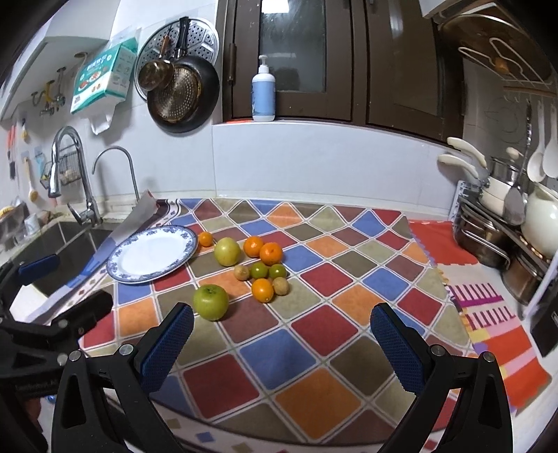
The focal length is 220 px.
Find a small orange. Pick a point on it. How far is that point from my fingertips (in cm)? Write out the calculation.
Where the fingertips would meet: pixel (283, 299), depth ≈ 12.9 cm
Small orange: pixel (262, 290), depth ≈ 30.3 cm
Ahead = object depth − fingertip depth = 30.3 − 12.9 = 17.4 cm
Right of the fingertips ≈ -2.9 cm
Down from the fingertips ≈ 3.6 cm
Total distance = √(ahead² + right² + down²) = √(17.4² + (-2.9)² + 3.6²) = 18.0 cm
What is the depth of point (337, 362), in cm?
22.4
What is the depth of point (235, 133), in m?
0.504
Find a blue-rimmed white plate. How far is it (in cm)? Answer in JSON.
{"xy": [152, 252], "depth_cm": 41.1}
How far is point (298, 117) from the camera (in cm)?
52.9
